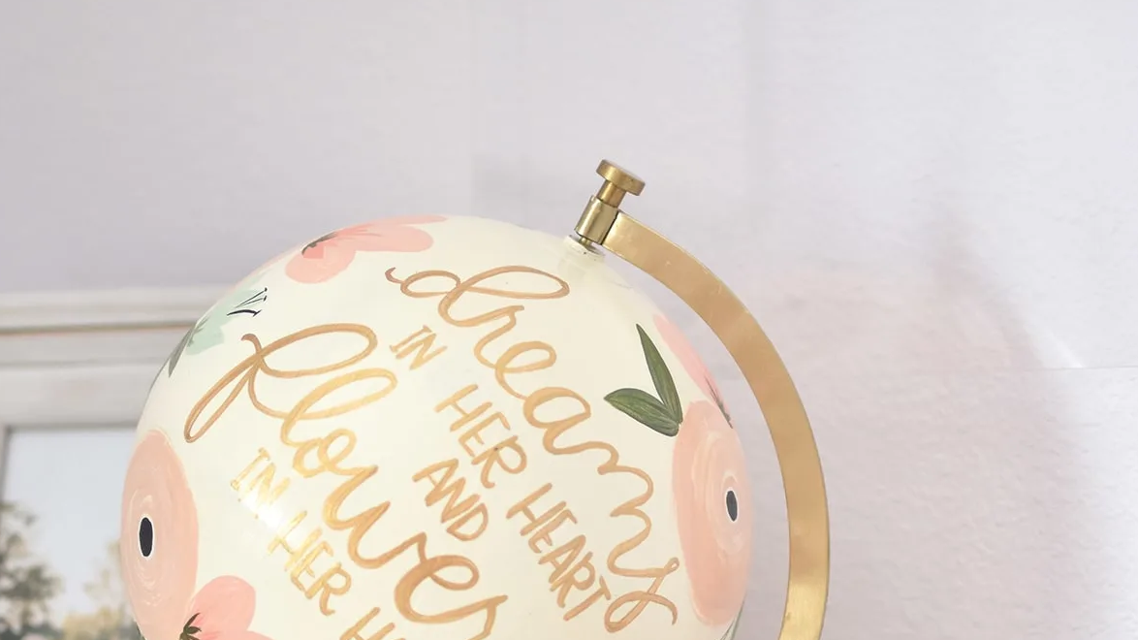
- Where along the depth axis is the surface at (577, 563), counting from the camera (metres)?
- approximately 0.770 m
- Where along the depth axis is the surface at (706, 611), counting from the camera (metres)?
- approximately 0.805 m
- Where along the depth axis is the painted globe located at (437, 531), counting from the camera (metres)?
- approximately 0.763 m
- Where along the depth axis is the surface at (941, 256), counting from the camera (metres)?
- approximately 0.917 m
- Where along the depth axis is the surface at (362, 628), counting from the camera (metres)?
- approximately 0.768 m
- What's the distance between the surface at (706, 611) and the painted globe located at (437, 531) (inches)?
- approximately 3.6 in
